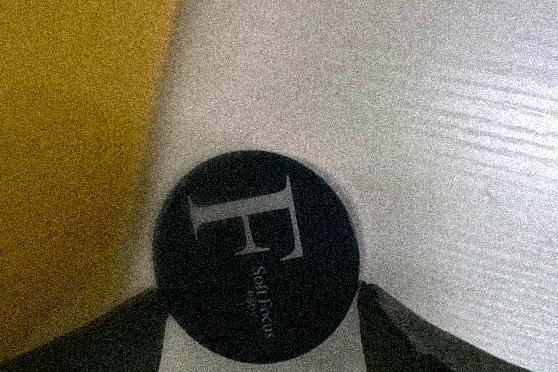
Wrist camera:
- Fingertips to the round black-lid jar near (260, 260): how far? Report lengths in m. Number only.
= 0.020
